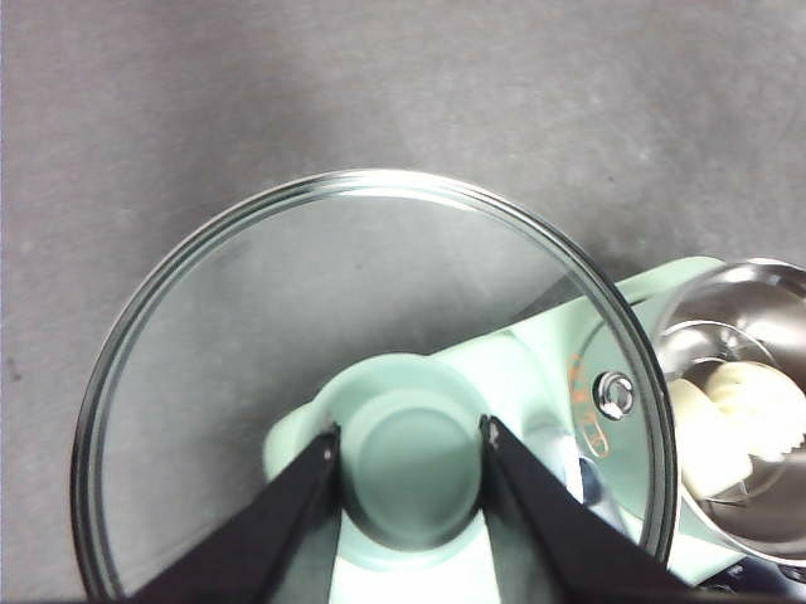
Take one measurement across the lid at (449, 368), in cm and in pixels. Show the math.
True size ≈ 14.8 cm
Edge pixels: (88, 392), (652, 356)
Size in pixels = √((652 − 88)² + (392 − 356)²) = 565 px
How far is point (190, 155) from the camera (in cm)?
42.3
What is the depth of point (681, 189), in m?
0.487
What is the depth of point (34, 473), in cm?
35.9
